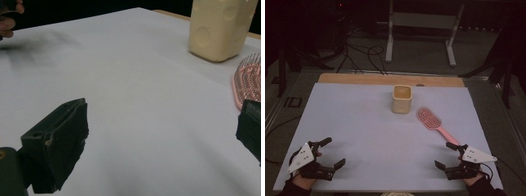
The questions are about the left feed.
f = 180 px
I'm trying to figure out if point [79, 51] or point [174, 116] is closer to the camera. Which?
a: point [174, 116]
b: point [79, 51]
a: point [174, 116]
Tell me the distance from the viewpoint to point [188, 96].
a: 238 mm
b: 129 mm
a: 238 mm
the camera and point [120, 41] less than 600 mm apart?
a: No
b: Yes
b: Yes
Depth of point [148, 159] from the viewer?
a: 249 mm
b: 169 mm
b: 169 mm
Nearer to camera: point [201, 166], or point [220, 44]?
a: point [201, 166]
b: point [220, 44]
a: point [201, 166]
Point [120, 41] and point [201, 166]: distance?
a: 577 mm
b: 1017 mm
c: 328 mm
c: 328 mm
